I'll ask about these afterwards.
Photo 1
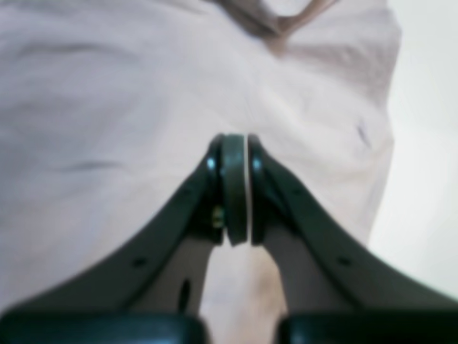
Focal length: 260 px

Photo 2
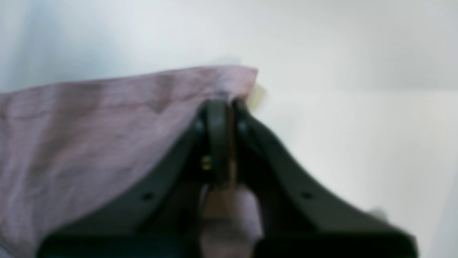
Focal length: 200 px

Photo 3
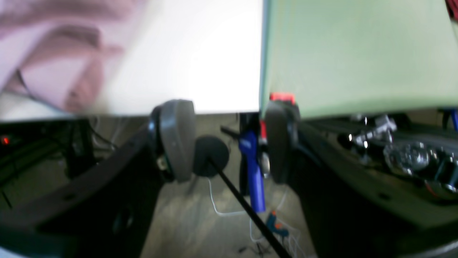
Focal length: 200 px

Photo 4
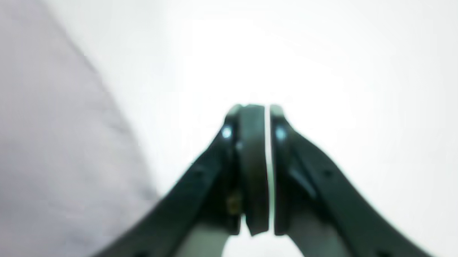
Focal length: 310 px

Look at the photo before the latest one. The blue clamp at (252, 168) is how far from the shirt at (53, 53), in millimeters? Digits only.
232
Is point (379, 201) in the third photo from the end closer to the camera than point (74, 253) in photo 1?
yes
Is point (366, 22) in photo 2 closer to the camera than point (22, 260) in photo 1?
yes
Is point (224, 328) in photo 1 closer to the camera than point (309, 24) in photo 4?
yes
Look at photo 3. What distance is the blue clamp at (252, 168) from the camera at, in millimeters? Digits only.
266
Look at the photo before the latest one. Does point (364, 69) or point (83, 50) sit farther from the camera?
point (364, 69)
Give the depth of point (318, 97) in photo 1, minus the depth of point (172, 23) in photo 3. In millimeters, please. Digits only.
27
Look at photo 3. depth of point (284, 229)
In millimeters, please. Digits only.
1192
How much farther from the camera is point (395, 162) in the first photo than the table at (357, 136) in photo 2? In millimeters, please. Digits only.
79
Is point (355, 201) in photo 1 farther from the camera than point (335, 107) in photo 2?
yes
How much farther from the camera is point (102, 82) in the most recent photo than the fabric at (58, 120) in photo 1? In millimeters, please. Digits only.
28
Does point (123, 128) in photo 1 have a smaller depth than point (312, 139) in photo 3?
no
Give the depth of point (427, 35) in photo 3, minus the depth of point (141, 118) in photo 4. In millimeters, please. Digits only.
94
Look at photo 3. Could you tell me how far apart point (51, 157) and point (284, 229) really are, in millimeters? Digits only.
1180
